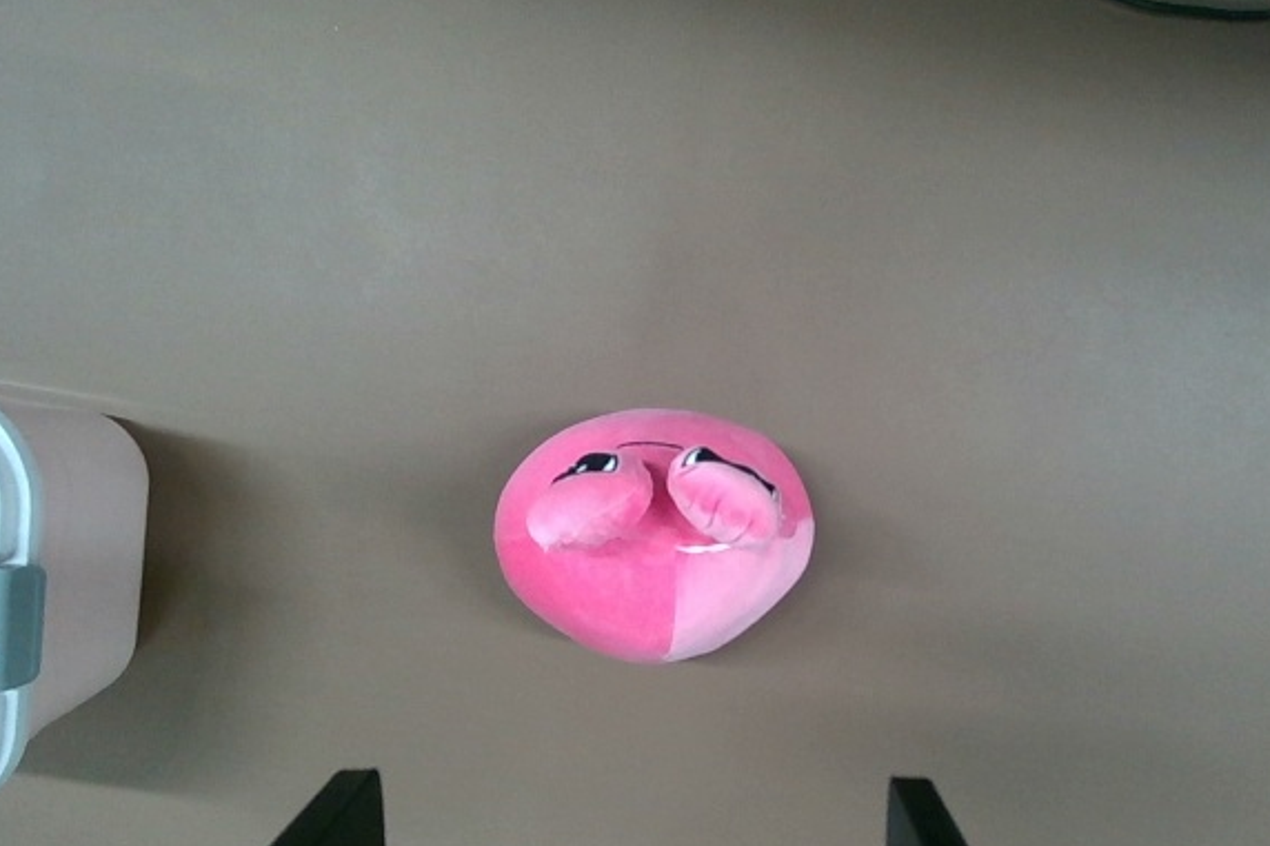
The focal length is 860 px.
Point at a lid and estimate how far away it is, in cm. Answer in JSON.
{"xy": [12, 480], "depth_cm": 43.5}
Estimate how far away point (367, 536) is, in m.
0.580
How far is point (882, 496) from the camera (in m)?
0.572
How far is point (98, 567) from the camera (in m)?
0.514
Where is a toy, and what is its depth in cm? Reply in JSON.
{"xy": [653, 527], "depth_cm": 41.6}
